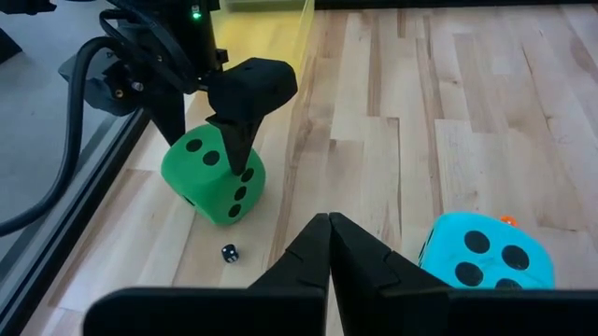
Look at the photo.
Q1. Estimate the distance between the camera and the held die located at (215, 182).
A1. 0.280 meters

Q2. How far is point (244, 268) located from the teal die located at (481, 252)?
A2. 0.212 meters

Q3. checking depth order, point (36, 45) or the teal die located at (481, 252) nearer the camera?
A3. the teal die located at (481, 252)

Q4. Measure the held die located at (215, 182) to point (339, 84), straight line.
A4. 0.258 meters

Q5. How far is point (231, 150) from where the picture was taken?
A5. 0.259 meters

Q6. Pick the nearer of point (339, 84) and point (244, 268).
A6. point (244, 268)

